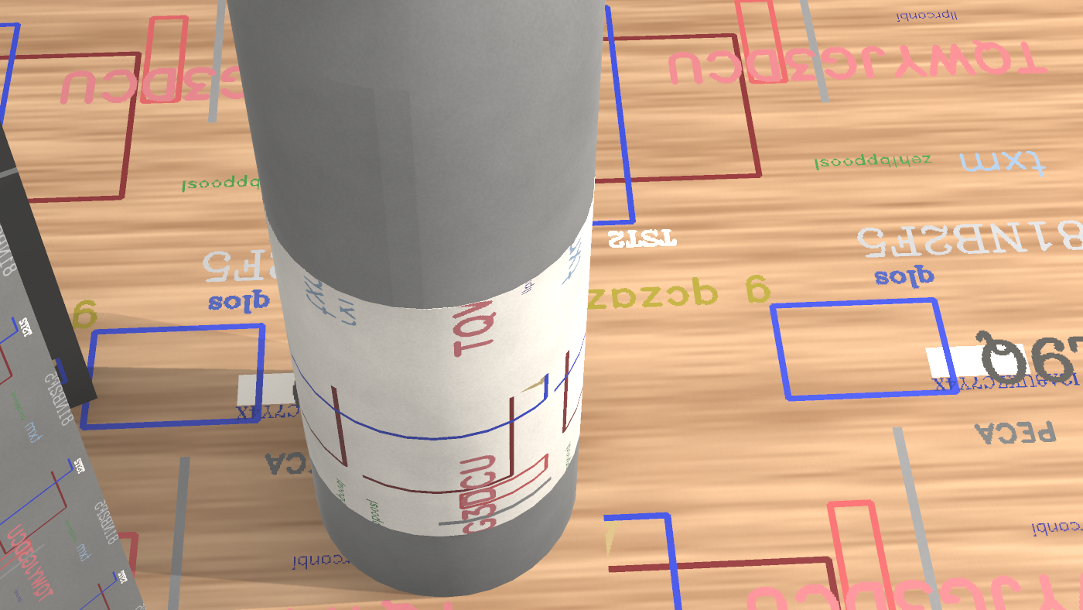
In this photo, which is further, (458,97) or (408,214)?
(408,214)

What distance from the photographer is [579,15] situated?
372 mm

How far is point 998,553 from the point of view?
55.7 centimetres

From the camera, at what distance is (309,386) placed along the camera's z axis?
48.0cm

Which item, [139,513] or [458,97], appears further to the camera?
[139,513]

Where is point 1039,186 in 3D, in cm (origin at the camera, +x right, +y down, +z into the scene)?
(19.3, -4.6, 65.5)

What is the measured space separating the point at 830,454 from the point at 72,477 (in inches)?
10.82

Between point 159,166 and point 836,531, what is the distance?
29.3 centimetres

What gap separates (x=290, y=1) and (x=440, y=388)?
128 mm

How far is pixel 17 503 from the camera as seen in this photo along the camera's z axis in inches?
15.53

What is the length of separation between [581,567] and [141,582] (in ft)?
0.468

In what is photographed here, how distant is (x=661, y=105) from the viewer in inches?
26.68

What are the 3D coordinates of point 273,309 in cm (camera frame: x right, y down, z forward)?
(-9.7, 0.2, 61.4)

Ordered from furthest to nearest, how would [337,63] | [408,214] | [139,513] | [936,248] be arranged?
[936,248], [139,513], [408,214], [337,63]

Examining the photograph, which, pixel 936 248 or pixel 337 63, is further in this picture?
pixel 936 248

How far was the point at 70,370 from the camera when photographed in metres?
0.571

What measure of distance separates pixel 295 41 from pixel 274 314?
0.261 m

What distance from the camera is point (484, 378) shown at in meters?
0.450

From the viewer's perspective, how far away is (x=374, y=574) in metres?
0.545

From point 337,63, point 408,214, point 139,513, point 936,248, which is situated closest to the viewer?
point 337,63

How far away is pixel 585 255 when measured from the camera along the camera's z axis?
453 mm

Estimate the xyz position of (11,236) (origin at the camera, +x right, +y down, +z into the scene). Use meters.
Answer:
(-0.160, -0.021, 0.512)

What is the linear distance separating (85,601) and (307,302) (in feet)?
0.321
